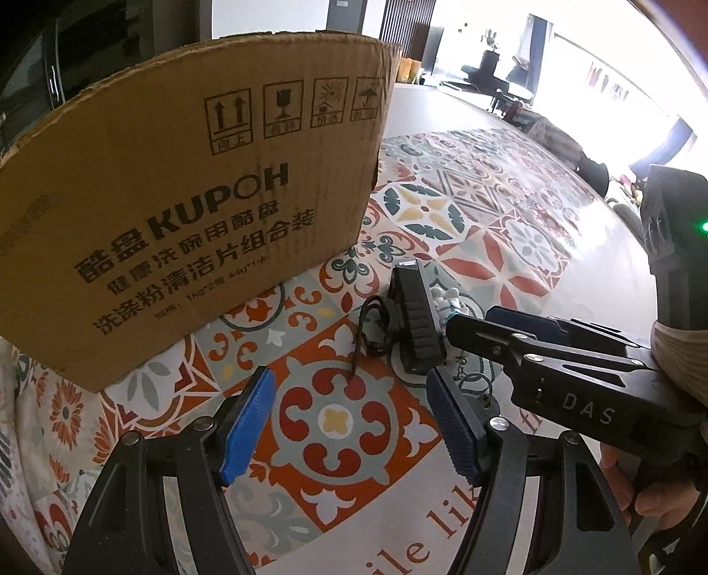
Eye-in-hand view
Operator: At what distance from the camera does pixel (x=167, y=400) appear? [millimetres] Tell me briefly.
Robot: Pixel (x=167, y=400) is at a depth of 131 mm.
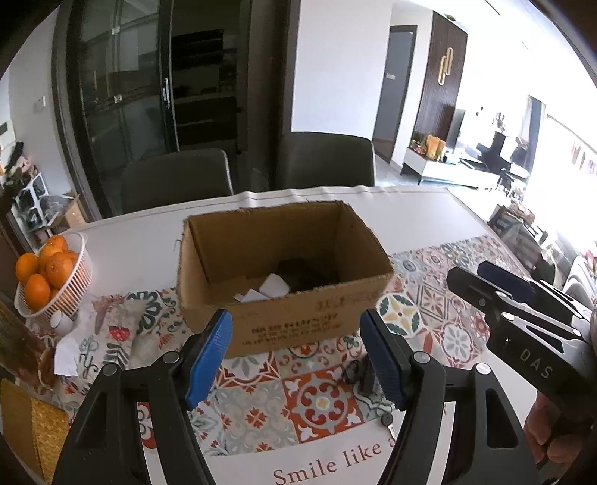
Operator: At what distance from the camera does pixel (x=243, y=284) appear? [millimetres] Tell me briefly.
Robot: Pixel (x=243, y=284) is at a depth of 388 mm.
